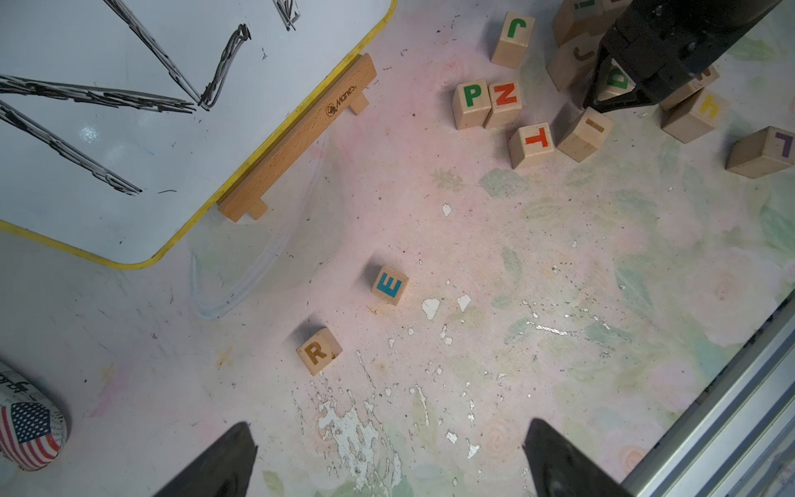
fingertip move to the green letter seen at column 517, row 21 (L/R, U/D, F/B):
128 mm right, then 165 mm up, then 285 mm forward
L/R of the wooden block seen at column 321, row 349 w.r.t. gripper:
Left
gripper advance needed to reach the wooden stand seen at column 238, row 201:
189 mm
the wooden stand seen at column 238, row 201 lateral offset from jaws:
136 mm left
